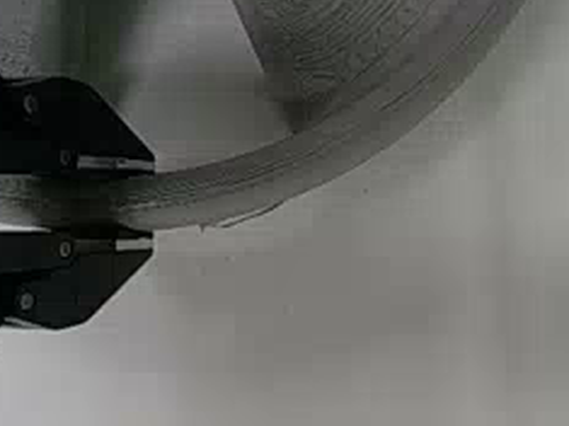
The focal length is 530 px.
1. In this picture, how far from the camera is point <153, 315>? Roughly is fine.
199 mm
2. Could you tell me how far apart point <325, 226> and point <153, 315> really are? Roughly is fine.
70 mm
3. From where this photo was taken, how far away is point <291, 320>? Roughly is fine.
194 mm
